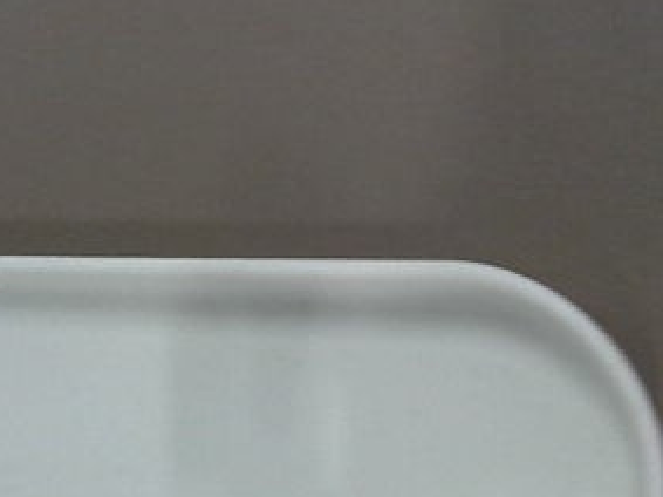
distance camera pixel (357, 423)
Report lengths in inches. Tell me briefly.
7.8 in or so.
does pixel (465, 369) exceed 4 in in distance from the camera
yes
What's the camera's distance to pixel (125, 470), in inches? Answer in a sentence.
That's 8.7 in.
Camera-to-pixel (153, 397) range, in inches? Tell me briefly.
Maybe 8.6 in.
Compute the depth of pixel (521, 174) in camera coordinates. Report lengths in inches. Answer in a sentence.
It's about 7.4 in away.
Could you estimate how far pixel (12, 123) is from the camera, in inches? Tell me briefly.
Roughly 9.2 in from the viewpoint.
